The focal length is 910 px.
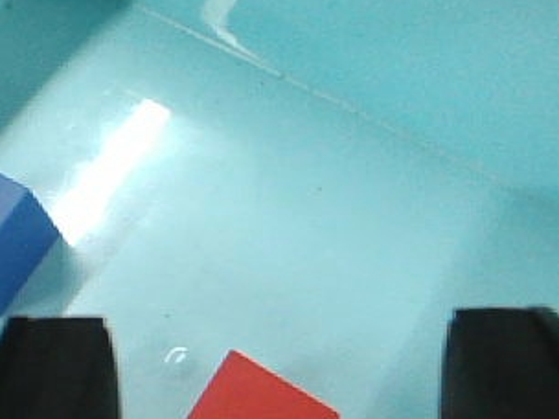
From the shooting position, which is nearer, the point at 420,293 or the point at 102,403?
the point at 102,403

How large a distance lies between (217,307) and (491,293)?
0.09m

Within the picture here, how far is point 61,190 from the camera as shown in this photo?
1.062 ft

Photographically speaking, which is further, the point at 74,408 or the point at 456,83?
the point at 456,83

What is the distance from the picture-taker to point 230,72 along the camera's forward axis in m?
0.34

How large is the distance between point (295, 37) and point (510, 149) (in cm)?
8.2

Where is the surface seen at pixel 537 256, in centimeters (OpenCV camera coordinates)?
(8.5, 1.5, 30.6)

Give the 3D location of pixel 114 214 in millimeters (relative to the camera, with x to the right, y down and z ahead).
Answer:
(-57, 2, 319)

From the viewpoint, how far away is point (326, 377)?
0.29 meters

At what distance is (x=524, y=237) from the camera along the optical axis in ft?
1.02

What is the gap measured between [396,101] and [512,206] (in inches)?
2.10

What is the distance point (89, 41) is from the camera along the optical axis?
349 mm

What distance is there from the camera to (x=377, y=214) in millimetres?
315

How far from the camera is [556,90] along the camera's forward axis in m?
0.26

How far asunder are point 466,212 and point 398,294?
0.04 metres

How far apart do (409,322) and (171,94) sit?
121 millimetres

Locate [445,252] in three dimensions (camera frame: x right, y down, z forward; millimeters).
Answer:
(56, 14, 308)

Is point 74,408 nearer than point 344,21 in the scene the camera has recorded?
Yes

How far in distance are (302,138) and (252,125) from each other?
0.062 feet

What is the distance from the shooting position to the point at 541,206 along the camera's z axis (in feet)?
1.03

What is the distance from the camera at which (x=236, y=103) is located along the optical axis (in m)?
0.34
